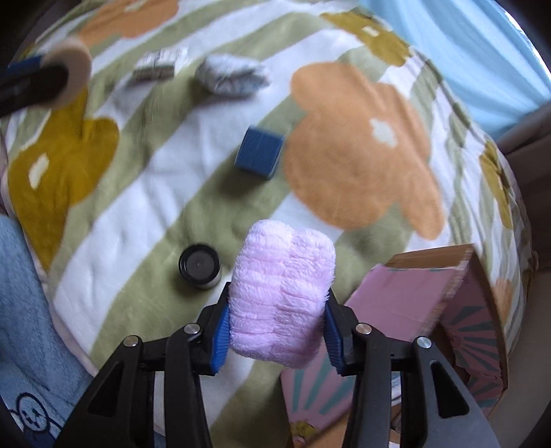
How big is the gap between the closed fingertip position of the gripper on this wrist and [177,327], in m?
0.10

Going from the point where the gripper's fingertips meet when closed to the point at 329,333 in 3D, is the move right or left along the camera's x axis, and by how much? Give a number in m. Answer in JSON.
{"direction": "right", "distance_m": 0.024}

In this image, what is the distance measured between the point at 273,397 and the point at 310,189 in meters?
0.21

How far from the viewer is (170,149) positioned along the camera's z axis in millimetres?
196

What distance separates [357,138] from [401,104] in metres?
0.17

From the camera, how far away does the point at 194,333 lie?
74 millimetres

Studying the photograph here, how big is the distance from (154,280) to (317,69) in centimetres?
34.2

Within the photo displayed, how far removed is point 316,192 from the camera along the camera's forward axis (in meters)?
0.21

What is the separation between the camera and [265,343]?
0.306 ft

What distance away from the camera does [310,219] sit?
0.21m

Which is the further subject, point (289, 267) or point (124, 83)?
point (124, 83)

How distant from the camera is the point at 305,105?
0.717 feet

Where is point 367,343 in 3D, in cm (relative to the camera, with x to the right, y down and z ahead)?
(3.5, 4.0, 6.7)

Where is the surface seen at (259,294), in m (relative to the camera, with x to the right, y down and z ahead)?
(-0.007, 0.027, 0.097)

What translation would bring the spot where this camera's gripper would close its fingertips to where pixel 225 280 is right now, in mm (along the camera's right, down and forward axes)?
(-47, 5, 59)

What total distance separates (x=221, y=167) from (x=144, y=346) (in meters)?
0.18

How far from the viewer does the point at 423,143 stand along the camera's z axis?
26.4 centimetres

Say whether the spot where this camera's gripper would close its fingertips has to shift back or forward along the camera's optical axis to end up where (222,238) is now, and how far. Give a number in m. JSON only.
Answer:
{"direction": "forward", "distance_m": 0.069}

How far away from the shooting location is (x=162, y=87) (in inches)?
7.35

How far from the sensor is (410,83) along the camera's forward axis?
0.31 meters

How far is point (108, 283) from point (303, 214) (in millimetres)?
208

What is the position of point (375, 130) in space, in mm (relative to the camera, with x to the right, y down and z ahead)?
(132, -139, 231)

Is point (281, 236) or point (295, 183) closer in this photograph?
point (281, 236)

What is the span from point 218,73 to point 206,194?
0.453ft

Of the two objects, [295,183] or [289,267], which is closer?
[289,267]
